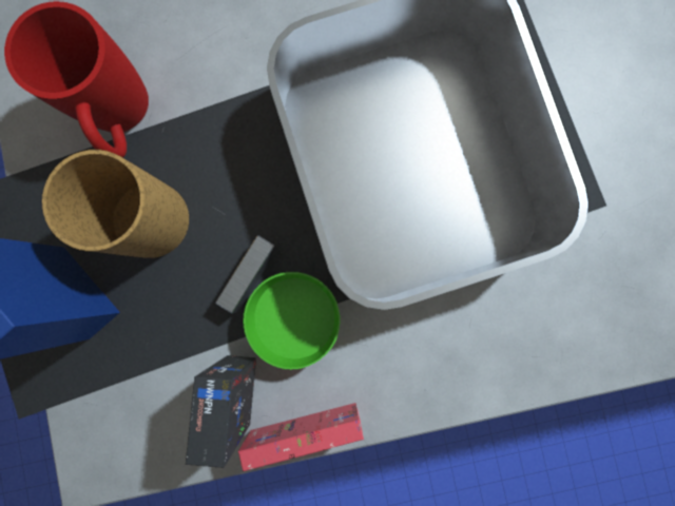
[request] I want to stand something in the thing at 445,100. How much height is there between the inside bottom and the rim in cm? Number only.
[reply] 7.6
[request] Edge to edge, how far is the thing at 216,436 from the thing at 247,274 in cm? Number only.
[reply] 3.9
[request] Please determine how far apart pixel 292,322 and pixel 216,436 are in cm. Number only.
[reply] 12.1
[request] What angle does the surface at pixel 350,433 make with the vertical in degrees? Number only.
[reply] 90
